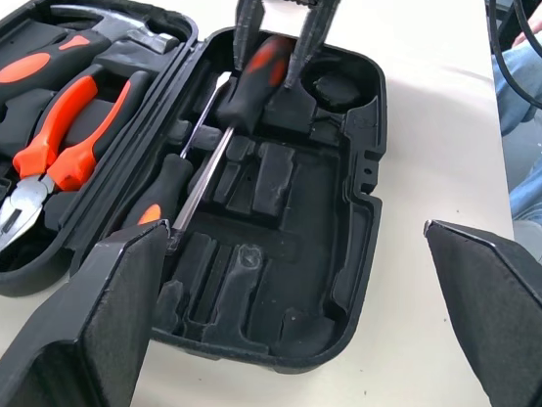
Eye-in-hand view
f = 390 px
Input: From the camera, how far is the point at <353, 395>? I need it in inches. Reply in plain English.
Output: The distance from the camera to the point at <353, 395> is 7.1in.
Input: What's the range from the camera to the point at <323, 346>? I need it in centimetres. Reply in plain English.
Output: Seen from the camera, the point at <323, 346> lies at a depth of 17.4cm.
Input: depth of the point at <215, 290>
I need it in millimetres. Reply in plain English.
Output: Relative to the camera, the point at <215, 290> sits at a depth of 186mm.
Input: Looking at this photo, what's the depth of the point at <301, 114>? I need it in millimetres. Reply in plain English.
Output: Looking through the camera, the point at <301, 114> is about 260mm away.
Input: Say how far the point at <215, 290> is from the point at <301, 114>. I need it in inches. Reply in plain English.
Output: In the real scene, the point at <215, 290> and the point at <301, 114> are separated by 5.3in, point to point.
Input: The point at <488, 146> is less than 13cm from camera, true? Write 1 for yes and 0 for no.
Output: 0
